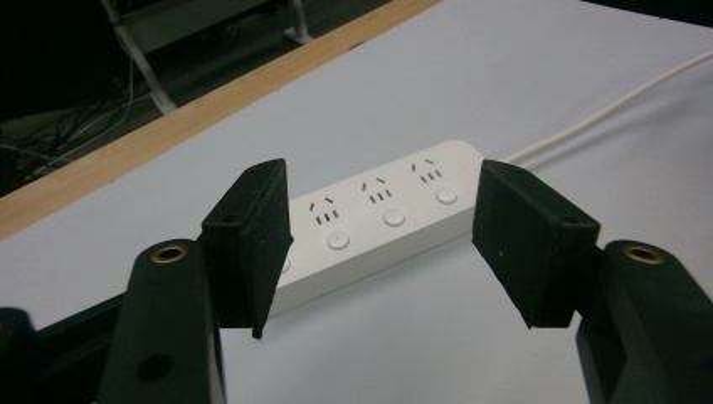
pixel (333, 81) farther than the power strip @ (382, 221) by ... 173 mm
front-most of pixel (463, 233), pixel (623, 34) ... pixel (463, 233)
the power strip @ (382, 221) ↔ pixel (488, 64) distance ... 271 mm
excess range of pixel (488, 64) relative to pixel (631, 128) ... 91 mm
